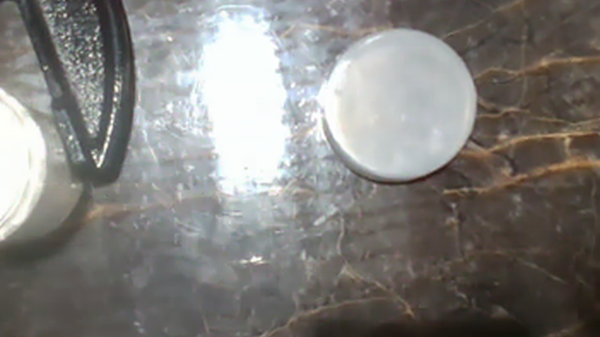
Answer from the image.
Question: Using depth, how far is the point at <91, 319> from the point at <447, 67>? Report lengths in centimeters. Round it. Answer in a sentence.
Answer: The estimated distance from the point at <447, 67> to the point at <91, 319> is 19 centimetres.

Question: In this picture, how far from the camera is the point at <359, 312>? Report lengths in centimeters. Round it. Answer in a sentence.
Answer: In this image, the depth of the point at <359, 312> is roughly 34 centimetres.

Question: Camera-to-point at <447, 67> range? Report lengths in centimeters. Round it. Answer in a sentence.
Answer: The range from the camera to the point at <447, 67> is 33 centimetres.

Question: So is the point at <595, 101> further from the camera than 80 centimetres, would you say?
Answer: No.

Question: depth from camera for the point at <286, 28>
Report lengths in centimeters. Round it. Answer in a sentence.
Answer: The camera depth at the point at <286, 28> is 34 centimetres.

